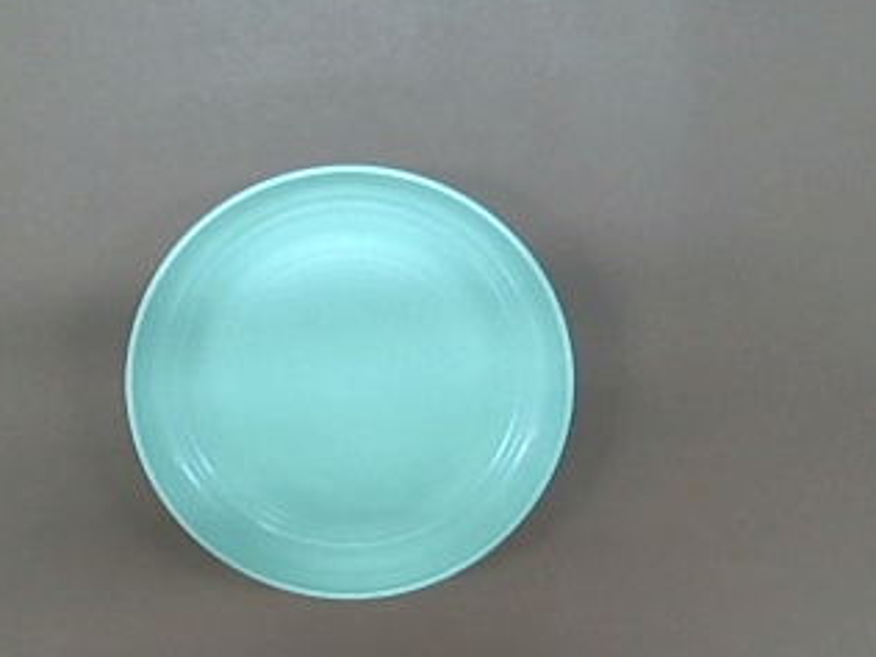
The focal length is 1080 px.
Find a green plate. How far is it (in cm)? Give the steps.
Location: (347, 386)
Opposite edges: (126, 382), (572, 382)
Size in the image = 572 - 126 = 446 px
Actual size ~ 19.8 cm
Distance = focal length * actual size / size in the image = 1080 * 19.8 / 446 = 47.9 cm
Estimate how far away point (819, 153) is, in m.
0.474
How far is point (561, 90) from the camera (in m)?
0.467
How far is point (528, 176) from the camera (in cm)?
47.7
